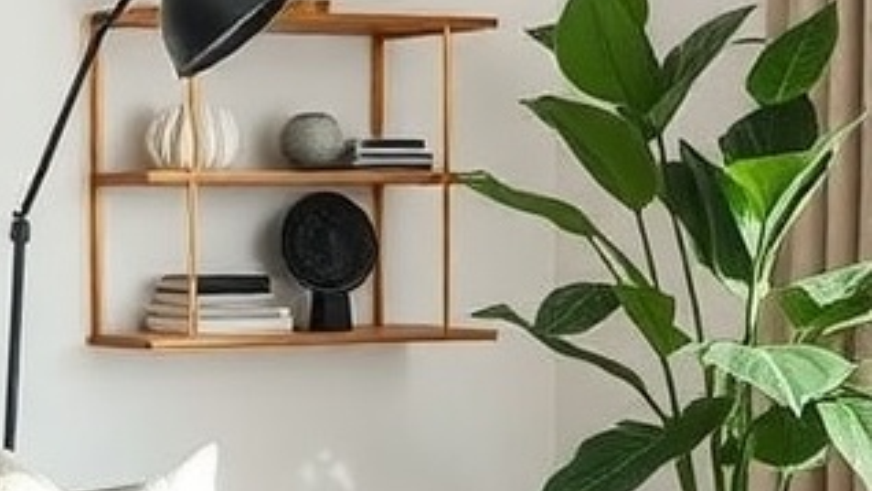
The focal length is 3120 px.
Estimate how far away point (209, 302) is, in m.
6.102
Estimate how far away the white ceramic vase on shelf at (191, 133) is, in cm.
602.0
